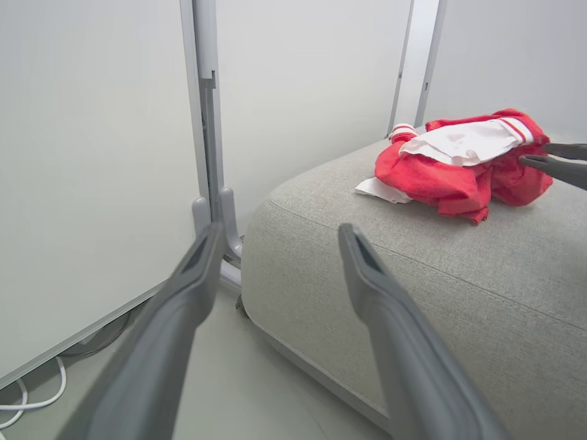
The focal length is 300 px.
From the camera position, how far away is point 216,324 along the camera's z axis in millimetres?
672

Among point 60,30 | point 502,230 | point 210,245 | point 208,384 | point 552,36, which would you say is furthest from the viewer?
point 552,36

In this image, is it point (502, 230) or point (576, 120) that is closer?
point (502, 230)

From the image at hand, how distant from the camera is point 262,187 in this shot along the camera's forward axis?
849 millimetres

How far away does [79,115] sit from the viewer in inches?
17.18

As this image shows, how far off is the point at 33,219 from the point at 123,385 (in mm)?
517

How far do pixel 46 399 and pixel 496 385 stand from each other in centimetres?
68.2

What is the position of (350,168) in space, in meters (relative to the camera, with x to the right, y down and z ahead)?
(0.099, -0.089, 0.517)

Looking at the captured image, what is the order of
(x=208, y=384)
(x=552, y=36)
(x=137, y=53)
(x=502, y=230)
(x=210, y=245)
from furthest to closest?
(x=552, y=36) → (x=208, y=384) → (x=137, y=53) → (x=502, y=230) → (x=210, y=245)

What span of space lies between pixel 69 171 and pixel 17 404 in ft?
1.368

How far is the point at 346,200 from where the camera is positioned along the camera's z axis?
0.419 m

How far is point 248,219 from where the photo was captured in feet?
2.775

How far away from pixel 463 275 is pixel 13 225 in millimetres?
587

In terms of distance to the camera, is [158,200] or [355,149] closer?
[158,200]

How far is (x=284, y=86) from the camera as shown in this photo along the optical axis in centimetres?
77.8

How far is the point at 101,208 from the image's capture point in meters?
0.507

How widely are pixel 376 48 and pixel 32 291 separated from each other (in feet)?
3.999

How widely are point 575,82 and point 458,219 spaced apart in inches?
37.00

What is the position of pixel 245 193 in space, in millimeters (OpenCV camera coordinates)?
(-127, -72, 799)

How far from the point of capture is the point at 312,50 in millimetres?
815

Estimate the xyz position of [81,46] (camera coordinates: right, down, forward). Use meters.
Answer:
(-0.306, -0.251, 0.410)

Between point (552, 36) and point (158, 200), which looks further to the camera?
point (552, 36)

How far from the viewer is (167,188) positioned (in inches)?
23.78
